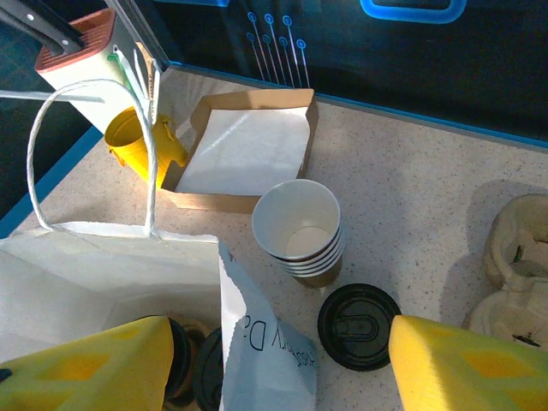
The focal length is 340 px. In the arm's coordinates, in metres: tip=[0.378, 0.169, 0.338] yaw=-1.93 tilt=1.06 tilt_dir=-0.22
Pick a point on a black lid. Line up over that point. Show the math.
Black lid: at (356, 316)
Spot straight below the gripper: (352, 403)
Error right in the image ~ 0.018 m
Error up in the image ~ 0.084 m
Image right, in the arm's axes = (cos(yaw), sin(yaw)) = (cos(-1.93), sin(-1.93)) = (-0.352, -0.936)
Image up, in the arm's axes = (-sin(yaw), cos(yaw)) = (0.936, -0.352)
Move = error right * image right + error up * image up = 0.018 * (-0.352, -0.936) + 0.084 * (0.936, -0.352) = (0.072, -0.046) m
Target = tip + move = (0.378, 0.169) + (0.072, -0.046) = (0.450, 0.123) m
Distance to move = sqrt(0.072**2 + (-0.046)**2) = 0.085 m
Lined up already (within 0.02 m)? 0.085 >= 0.02, so no
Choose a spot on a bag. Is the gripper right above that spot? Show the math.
Bag: at (80, 278)
Spot straight below the gripper: (352, 403)
Error right in the image ~ -0.226 m
Error up in the image ~ 0.095 m
Image right, in the arm's axes = (cos(yaw), sin(yaw)) = (cos(-1.93), sin(-1.93)) = (-0.352, -0.936)
Image up, in the arm's axes = (-sin(yaw), cos(yaw)) = (0.936, -0.352)
Move = error right * image right + error up * image up = -0.226 * (-0.352, -0.936) + 0.095 * (0.936, -0.352) = (0.168, 0.178) m
Target = tip + move = (0.378, 0.169) + (0.168, 0.178) = (0.546, 0.347) m
Distance to move = sqrt(0.168**2 + 0.178**2) = 0.245 m
Lined up (within 0.02 m)? 0.245 >= 0.02, so no
